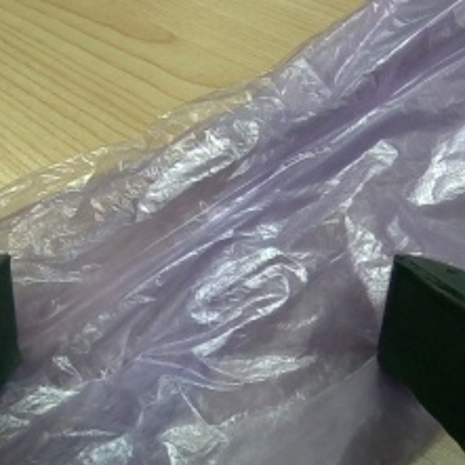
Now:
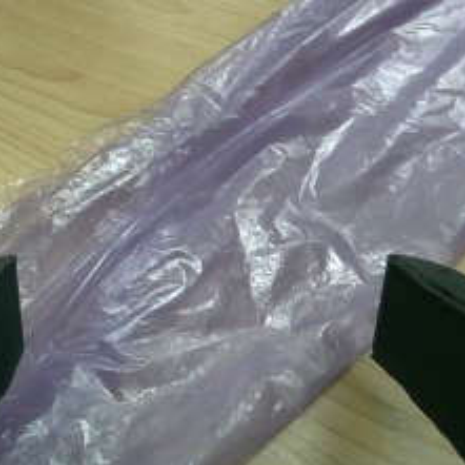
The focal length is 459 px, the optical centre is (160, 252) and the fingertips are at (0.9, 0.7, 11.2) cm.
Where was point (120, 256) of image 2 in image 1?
[212, 254]
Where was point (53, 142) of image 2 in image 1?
[150, 110]
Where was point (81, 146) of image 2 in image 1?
[171, 119]
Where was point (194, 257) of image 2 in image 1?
[298, 264]
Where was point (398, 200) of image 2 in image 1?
out of view
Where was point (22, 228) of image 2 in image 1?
[101, 206]
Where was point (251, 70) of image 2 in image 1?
[365, 51]
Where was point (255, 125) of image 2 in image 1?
[368, 115]
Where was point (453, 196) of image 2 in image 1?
out of view
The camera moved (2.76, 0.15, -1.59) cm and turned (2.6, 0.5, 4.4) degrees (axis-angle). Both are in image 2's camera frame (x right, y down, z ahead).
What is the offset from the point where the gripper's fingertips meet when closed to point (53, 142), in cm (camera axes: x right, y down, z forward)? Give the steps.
Same point in image 1: (150, 110)
Lens distortion: small
Corrected for the turn = (150, 110) rotated by (-2.6, -0.5, -4.4) degrees = (136, 134)
Disparity in x = 136 - 53 = 83 px
Pixels from centre = 136 - 160 = -24 px
Depth = (focal length · move right - pixels from centre · move ahead) / disparity = (459 · 2.76 - (-24) · (-1.59)) / 83 = (1266.84 - 38.16) / 83 = 1228.68 / 83 = 14.8 cm
Right of the camera = (x - centre x) · depth / focal length = (53 - 160) · 14.8 / 459 = -3.5 cm
Down from the camera = (y - centre y) · depth / focal length = (142 - 252) · 14.8 / 459 = -3.5 cm
From the fingertips = (right, down, depth) - fingertips = (-3.5, -3.5, 14.8) - (0.9, 0.7, 11.2) = (-4.4, -4.2, 3.6) cm
Is that point where the fingertips would close? no
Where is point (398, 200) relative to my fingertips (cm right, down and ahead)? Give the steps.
Same point in image 1: out of view, so can't triangulate
Depth ≈ 13.5 cm
Right of the camera = (x - centre x) · depth / focal length = (398 - 160) · 13.5 / 459 = 7.0 cm
Down from the camera = (y - centre y) · depth / focal length = (200 - 252) · 13.5 / 459 = -1.5 cm
From the fingertips = (right, down, depth) - fingertips = (7.0, -1.5, 13.5) - (0.9, 0.7, 11.2) = (6.1, -2.2, 2.3) cm
Is that point where the fingertips would close? no
